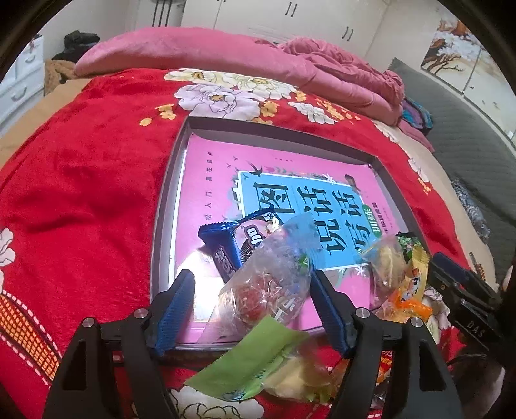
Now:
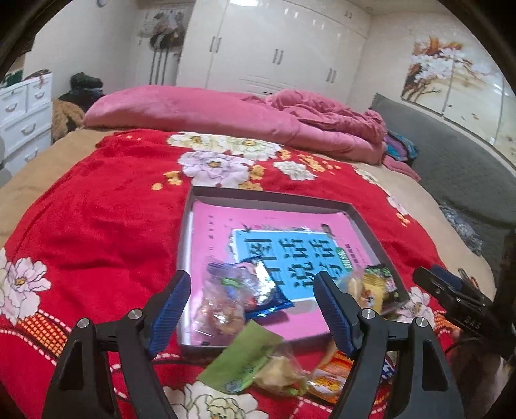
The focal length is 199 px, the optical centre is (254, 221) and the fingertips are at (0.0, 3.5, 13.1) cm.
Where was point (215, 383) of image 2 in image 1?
[210, 391]
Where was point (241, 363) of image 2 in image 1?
[248, 368]
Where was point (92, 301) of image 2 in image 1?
[52, 271]
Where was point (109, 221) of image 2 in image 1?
[81, 166]
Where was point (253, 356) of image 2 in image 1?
[266, 359]
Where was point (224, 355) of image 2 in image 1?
[224, 359]
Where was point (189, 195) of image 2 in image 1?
[183, 127]
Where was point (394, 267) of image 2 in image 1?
[424, 238]
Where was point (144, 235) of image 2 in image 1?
[121, 179]
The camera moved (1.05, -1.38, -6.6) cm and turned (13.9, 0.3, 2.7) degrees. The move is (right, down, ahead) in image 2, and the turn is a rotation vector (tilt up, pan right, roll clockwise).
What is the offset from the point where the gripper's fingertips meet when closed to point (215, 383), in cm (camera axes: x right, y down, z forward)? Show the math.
Same point in image 1: (210, 391)
Lens distortion: large, but it has little effect on this depth
With the camera's turn undone = (210, 391) rotated by (-13.9, -0.3, -2.7) degrees = (207, 502)
Shift in y = 502 - 383 = 119 px
Pixels from centre = 502 - 221 = 281 px
Depth = (focal length * move down - pixels from centre * move ahead) / shift = (199 * (-1.38) - 281 * (-6.6)) / 119 = (-274.62 - (-1854.6)) / 119 = 1579.98 / 119 = 13.3 cm
Right of the camera ~ -3.5 cm
Down from the camera ~ 14.6 cm
From the fingertips = (right, down, depth) - fingertips = (-3.5, 14.6, 13.3) - (0.0, 3.5, 13.1) = (-3.5, 11.1, 0.2) cm
If I closed now, would that point be between the fingertips? no
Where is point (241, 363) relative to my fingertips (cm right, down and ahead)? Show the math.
Same point in image 1: (248, 368)
Lens distortion: large, but it has little effect on this depth
With the camera's turn undone = (248, 368) rotated by (-13.9, -0.3, -2.7) degrees = (255, 461)
Shift in y = 461 - 363 = 98 px
Pixels from centre = 461 - 221 = 240 px
Depth = (focal length * move down - pixels from centre * move ahead) / shift = (199 * (-1.38) - 240 * (-6.6)) / 98 = (-274.62 - (-1584)) / 98 = 1309.38 / 98 = 13.4 cm
Right of the camera ~ -1.0 cm
Down from the camera ~ 11.8 cm
From the fingertips = (right, down, depth) - fingertips = (-1.0, 11.8, 13.4) - (0.0, 3.5, 13.1) = (-1.0, 8.3, 0.3) cm
If I closed now, would that point be between the fingertips? no
